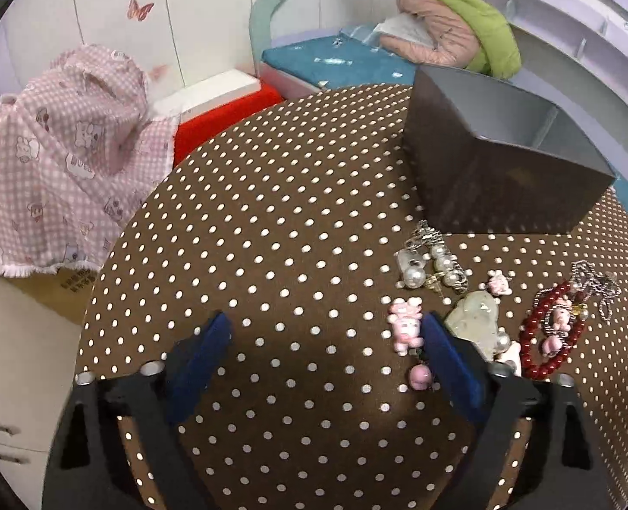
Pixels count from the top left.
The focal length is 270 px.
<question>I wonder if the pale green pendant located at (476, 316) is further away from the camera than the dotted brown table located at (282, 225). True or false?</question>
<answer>false</answer>
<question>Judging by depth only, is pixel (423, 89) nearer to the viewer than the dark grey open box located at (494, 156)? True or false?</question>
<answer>false</answer>
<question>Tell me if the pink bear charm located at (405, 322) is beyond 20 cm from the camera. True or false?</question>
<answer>false</answer>
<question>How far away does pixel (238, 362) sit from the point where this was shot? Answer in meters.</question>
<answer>Depth: 0.111 m.</answer>
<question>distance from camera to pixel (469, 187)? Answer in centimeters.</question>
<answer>Estimated at 10.8 cm.</answer>
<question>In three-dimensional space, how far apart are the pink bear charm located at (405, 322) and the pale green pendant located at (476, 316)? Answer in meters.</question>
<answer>Approximately 0.037 m.</answer>
